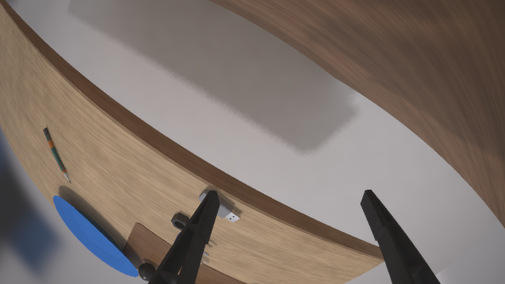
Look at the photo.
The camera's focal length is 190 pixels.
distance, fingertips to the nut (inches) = 5.6
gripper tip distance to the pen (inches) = 14.7
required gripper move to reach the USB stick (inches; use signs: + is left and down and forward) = (2.3, 1.8, 1.3)
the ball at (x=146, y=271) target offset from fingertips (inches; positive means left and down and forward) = (10.0, 9.9, 0.9)
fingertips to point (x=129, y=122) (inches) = 6.7
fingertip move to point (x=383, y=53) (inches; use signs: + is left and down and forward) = (-2.3, -3.5, 1.3)
